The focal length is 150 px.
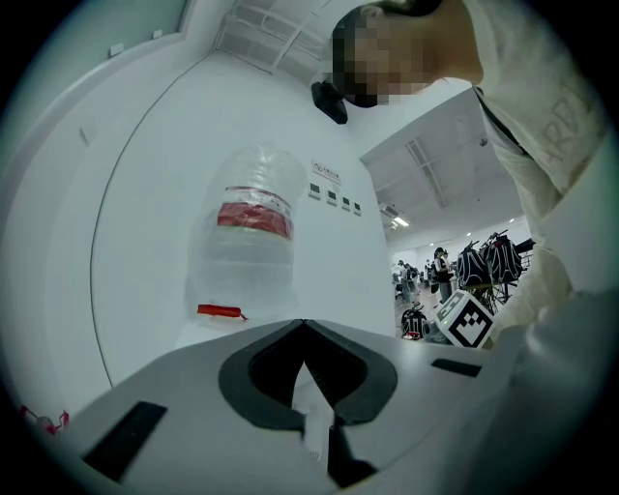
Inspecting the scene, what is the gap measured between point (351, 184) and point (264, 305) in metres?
1.158

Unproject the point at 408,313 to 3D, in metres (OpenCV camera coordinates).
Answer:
(1.562, 1.041, 1.899)

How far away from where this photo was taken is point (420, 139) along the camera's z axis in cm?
223.5

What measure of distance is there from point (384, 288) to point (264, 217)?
1088 millimetres

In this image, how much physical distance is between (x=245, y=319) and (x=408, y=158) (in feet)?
13.713

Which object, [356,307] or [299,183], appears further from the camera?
[356,307]

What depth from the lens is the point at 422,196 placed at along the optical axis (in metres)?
4.049

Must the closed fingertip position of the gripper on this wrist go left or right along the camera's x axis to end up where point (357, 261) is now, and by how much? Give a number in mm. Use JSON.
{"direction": "right", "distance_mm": 308}

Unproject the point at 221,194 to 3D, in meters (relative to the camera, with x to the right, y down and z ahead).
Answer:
(-0.206, -0.124, 0.301)

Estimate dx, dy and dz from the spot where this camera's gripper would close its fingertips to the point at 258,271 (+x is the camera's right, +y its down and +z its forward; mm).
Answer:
(-110, -5, 174)

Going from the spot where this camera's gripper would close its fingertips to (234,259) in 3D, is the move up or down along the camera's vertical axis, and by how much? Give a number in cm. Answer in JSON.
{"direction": "up", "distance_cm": 2.9}

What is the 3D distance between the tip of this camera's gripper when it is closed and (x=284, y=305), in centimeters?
24.0

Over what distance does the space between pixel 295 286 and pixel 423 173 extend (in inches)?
180.03

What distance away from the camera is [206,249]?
27.5 cm

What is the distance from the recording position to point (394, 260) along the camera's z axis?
6.584m

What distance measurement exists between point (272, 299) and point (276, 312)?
39 millimetres

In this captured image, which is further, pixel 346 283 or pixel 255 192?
pixel 346 283

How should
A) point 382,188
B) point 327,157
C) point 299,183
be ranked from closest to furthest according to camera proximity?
1. point 299,183
2. point 327,157
3. point 382,188

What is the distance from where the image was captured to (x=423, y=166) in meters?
2.880

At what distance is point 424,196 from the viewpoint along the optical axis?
4028mm

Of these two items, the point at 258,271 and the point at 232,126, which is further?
the point at 232,126

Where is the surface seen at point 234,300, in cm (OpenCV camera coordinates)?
(-14.8, 10.6, 26.3)

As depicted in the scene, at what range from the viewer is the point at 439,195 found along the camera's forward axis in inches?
152.62

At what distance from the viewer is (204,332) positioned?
1.076 ft

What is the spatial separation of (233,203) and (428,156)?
4341 millimetres

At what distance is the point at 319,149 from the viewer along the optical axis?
3.268 feet

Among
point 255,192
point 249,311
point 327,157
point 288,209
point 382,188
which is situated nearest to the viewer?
point 249,311
